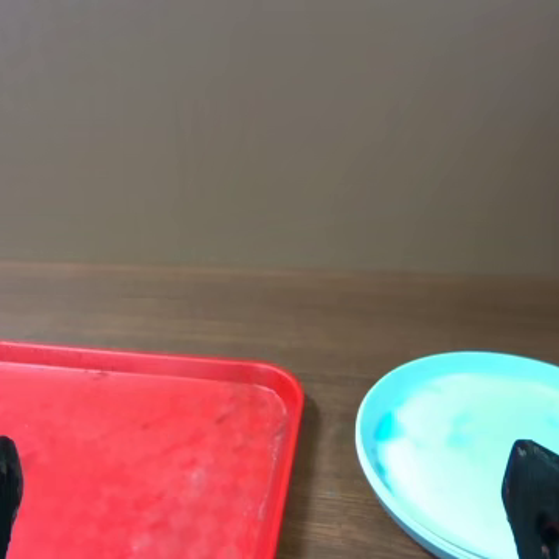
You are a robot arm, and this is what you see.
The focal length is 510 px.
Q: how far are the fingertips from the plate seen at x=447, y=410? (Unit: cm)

Roughly 31.2 centimeters

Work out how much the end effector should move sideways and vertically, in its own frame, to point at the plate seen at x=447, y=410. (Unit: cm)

Right: 13.5 centimeters, down: 17.1 centimeters

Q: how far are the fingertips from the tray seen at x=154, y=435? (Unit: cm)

Roughly 29.9 centimeters

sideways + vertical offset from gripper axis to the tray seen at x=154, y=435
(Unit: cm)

Left: 8.1 centimeters, down: 18.9 centimeters

